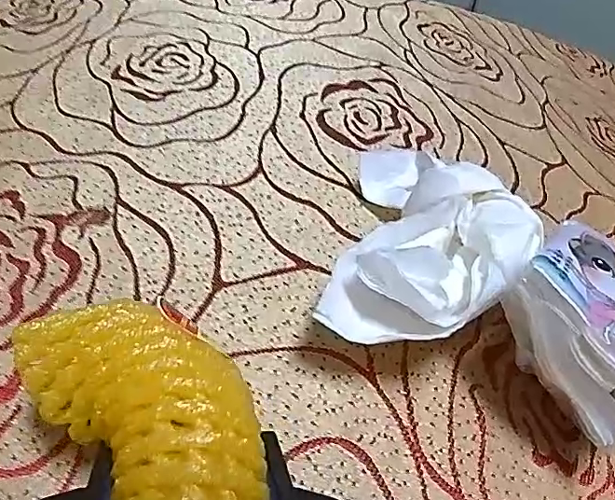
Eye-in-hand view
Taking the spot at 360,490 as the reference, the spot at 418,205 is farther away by 4.9 cm.
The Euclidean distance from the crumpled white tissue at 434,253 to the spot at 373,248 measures 1.7 cm.
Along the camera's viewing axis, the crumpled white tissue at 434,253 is 14.2 cm out.
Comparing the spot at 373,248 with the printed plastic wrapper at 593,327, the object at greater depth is the spot at 373,248.
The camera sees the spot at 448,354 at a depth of 16.6 cm.
